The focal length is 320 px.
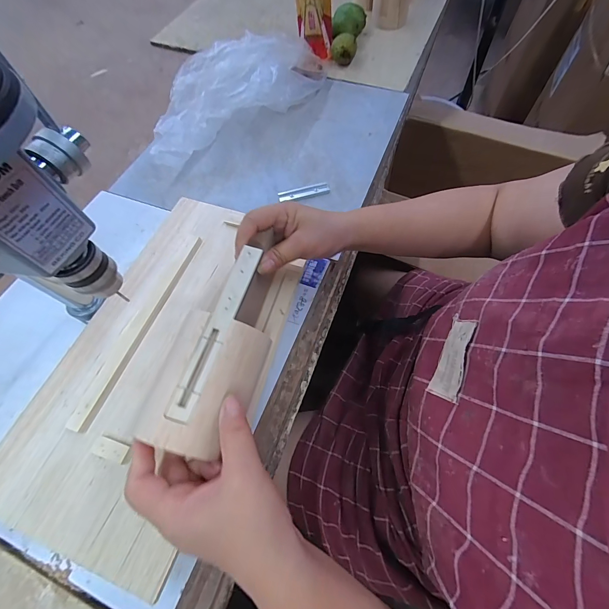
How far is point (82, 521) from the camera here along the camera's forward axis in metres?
0.312

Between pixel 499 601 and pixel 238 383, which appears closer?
pixel 499 601

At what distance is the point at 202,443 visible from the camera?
9.45 inches

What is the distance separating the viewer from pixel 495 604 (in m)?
0.169

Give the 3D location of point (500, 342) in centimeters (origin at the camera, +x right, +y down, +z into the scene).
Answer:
(13.6, 2.6, 21.5)

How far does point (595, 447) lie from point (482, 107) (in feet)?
5.081

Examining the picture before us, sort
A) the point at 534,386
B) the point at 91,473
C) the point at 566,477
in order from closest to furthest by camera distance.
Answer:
the point at 566,477, the point at 534,386, the point at 91,473

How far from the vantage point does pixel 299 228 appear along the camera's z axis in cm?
30.2

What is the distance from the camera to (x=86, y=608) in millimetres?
310

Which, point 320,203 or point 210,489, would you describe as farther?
point 320,203

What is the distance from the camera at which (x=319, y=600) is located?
20.1 cm

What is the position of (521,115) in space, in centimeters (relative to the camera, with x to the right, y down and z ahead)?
(92.7, -80.9, 125.3)

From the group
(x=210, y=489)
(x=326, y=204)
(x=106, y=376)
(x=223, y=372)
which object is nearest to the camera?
(x=210, y=489)

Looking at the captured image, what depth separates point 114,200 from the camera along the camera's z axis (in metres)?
0.524

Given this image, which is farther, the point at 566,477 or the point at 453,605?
the point at 453,605

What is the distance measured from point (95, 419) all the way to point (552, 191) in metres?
0.481

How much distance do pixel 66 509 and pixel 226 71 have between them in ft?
1.904

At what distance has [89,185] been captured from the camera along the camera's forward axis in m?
0.570

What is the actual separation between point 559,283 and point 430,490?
6.66 inches

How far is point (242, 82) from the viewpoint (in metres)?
0.485

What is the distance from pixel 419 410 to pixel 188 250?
0.328 meters

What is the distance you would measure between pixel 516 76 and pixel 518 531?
149.6 cm

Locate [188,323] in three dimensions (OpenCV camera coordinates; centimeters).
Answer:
(-9.4, 1.5, 27.3)
